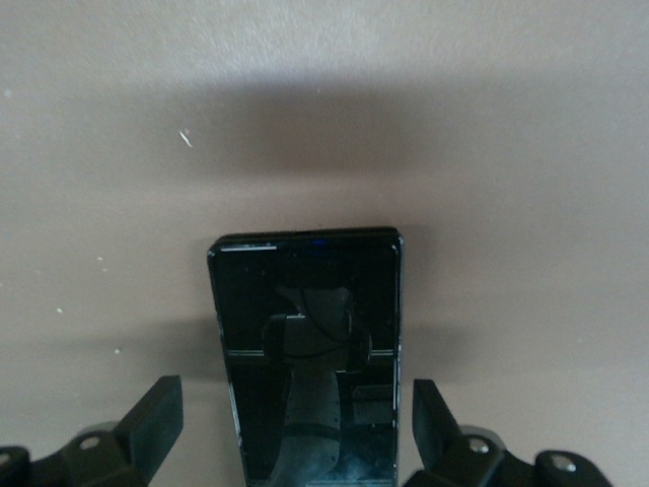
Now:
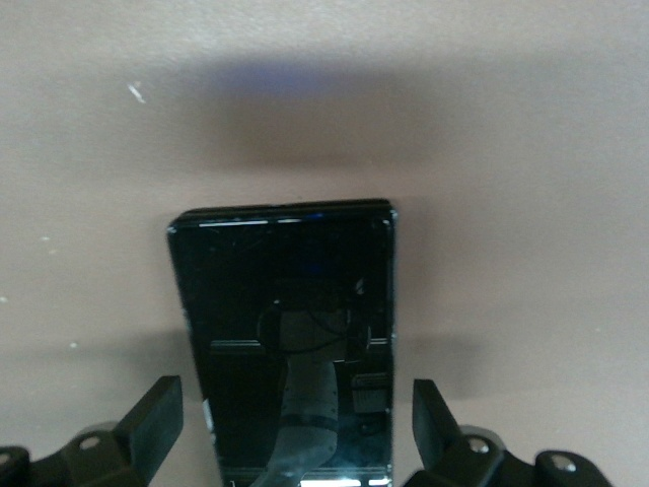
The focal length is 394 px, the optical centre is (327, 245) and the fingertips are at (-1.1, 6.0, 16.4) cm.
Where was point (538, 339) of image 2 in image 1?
[531, 327]
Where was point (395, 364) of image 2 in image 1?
[399, 368]
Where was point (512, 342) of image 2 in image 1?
[506, 330]
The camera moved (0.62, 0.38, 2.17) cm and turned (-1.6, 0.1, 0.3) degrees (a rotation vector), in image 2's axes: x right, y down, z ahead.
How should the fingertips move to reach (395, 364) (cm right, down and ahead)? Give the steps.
Same point in image 1: (399, 368)
Lens distortion: small
Without the rotation = (399, 368) rotated by (1.6, -0.1, -0.3) degrees = (398, 356)
Shift in y = 356 - 364 = -8 px, too small to triangulate
Estimated depth ≈ 15.4 cm
Right of the camera = (x - centre x) * depth / focal length = (395 - 327) * 15.4 / 394 = 2.7 cm
Down from the camera = (y - centre y) * depth / focal length = (364 - 245) * 15.4 / 394 = 4.7 cm
Offset = (right, down, depth) - fingertips = (2.7, 4.7, 15.4) - (-1.1, 6.0, 16.4) = (3.8, -1.3, -1.0) cm
Between the fingers? maybe
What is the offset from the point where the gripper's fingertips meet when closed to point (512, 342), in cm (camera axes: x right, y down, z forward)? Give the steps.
Same point in image 1: (506, 330)
Lens distortion: too large to triangulate
Estimated depth ≈ 15.2 cm
Right of the camera = (x - centre x) * depth / focal length = (512 - 327) * 15.2 / 394 = 7.1 cm
Down from the camera = (y - centre y) * depth / focal length = (342 - 245) * 15.2 / 394 = 3.7 cm
Offset = (right, down, depth) - fingertips = (7.1, 3.7, 15.2) - (-1.1, 6.0, 16.4) = (8.2, -2.3, -1.2) cm
Between the fingers? no
